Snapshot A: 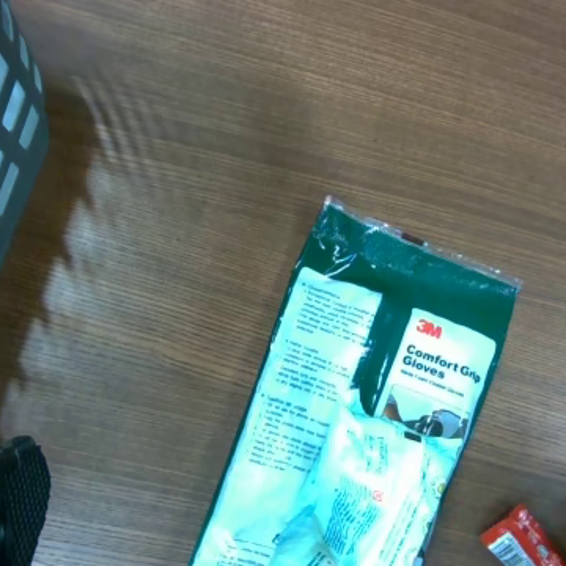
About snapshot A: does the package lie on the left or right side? Right.
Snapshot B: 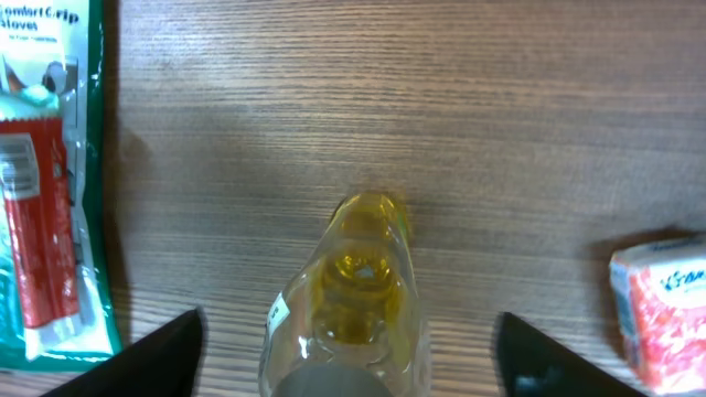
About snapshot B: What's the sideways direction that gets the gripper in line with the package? Right.
